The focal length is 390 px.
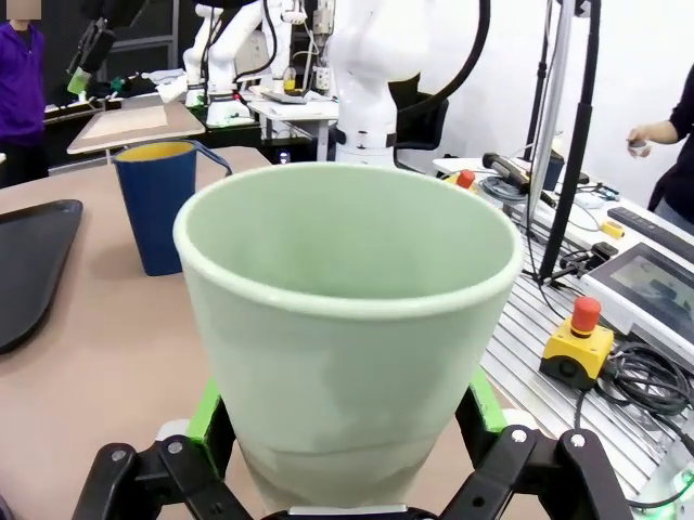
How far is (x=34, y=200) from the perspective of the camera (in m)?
0.512

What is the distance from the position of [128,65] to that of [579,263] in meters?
4.388

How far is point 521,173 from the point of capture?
2.903 ft

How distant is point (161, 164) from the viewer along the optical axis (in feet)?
0.939

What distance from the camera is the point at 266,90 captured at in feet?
7.520

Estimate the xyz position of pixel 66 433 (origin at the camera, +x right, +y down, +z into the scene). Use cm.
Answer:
(-17.4, 10.4, 18.4)

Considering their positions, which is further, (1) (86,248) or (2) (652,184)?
(2) (652,184)

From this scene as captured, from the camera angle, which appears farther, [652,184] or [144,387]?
[652,184]

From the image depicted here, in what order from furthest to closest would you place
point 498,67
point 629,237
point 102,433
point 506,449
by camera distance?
point 498,67 > point 629,237 > point 102,433 > point 506,449

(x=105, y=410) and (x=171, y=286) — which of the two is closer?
(x=105, y=410)

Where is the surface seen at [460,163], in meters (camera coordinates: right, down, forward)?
(0.334, -0.304, 1.089)

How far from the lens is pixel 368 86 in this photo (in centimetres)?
64.9

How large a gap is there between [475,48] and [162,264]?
63.2 centimetres

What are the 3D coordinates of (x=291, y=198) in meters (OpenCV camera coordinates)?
(-0.017, -0.021, 0.117)

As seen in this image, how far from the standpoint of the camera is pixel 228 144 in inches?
64.01

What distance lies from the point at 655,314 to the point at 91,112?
419.8cm

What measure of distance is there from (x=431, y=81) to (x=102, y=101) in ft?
9.666

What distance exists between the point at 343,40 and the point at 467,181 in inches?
16.34

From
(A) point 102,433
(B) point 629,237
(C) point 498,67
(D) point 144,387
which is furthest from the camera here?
(C) point 498,67

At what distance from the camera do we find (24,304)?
279mm

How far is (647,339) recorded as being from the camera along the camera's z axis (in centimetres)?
46.2

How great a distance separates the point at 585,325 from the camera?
1.355 ft

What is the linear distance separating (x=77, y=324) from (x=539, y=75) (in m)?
1.352
